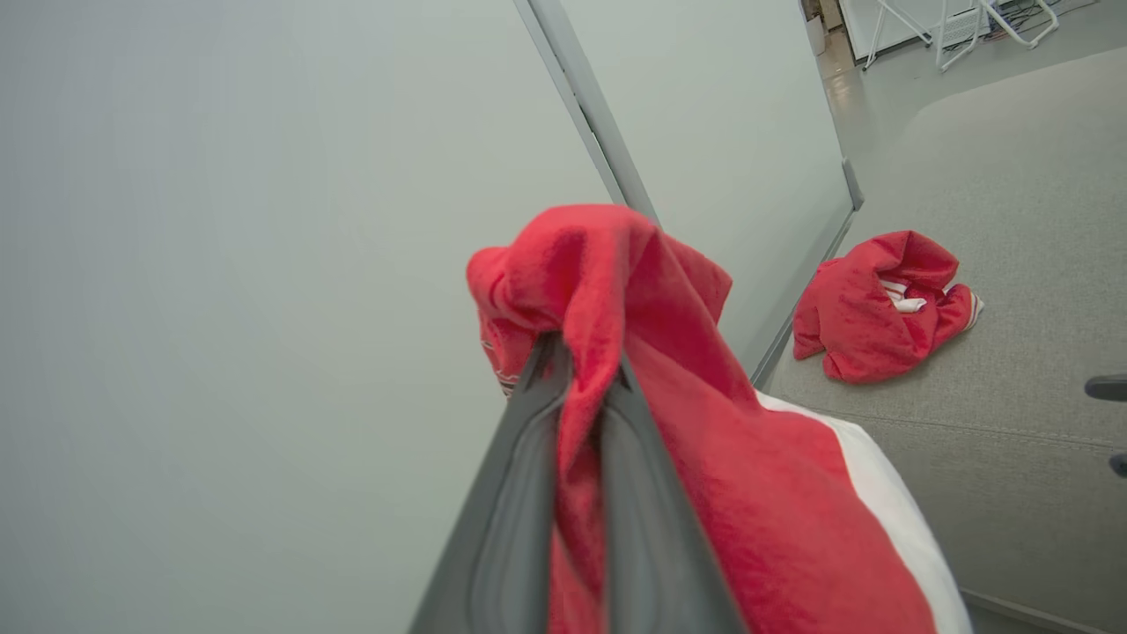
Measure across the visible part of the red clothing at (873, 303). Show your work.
Actual size ≈ 13.3 cm
Endpoints: (846, 254), (909, 369)
Size in pixels = √((909 - 846)² + (369 - 254)²) = 131 px
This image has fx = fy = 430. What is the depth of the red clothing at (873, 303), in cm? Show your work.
Distance = focal length × actual size / size in pixels = 430 × 13.3 / 131 = 43.7 cm
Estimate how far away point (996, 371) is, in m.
0.387
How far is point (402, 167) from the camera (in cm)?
46.9
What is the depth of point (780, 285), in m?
1.043
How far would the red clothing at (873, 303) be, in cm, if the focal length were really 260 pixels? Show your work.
Distance = focal length × actual size / size in pixels = 260 × 13.3 / 131 = 26.4 cm
